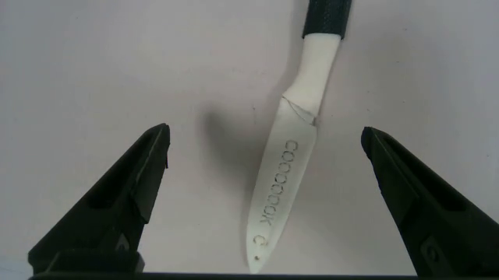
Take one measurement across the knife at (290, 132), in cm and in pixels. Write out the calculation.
Actual span ≈ 3.1 cm
Endpoints: (272, 127), (315, 140)
Span in the image = √((315 − 272)² + (140 − 127)²) = 45 px
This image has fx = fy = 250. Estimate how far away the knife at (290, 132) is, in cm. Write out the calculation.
Depth = focal length × actual span ÷ span in the image = 250 × 3.1 ÷ 45 = 17.2 cm
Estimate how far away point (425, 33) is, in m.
0.18
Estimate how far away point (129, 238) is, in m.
0.08
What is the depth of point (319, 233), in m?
0.19
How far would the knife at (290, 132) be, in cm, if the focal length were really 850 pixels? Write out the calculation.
Depth = focal length × actual span ÷ span in the image = 850 × 3.1 ÷ 45 = 58.6 cm
